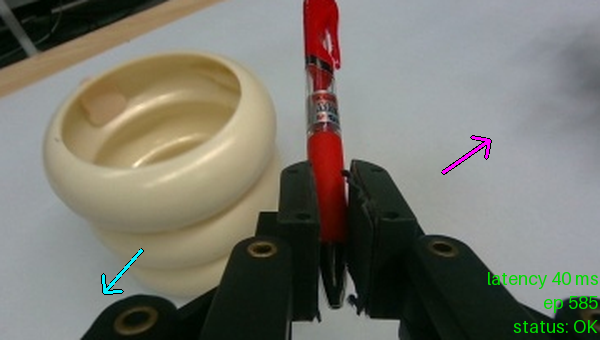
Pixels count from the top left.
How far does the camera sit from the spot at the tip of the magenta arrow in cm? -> 26.9 cm
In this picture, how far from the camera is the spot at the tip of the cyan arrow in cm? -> 20.5 cm
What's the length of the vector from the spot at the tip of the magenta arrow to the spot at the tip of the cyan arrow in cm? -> 27.7 cm
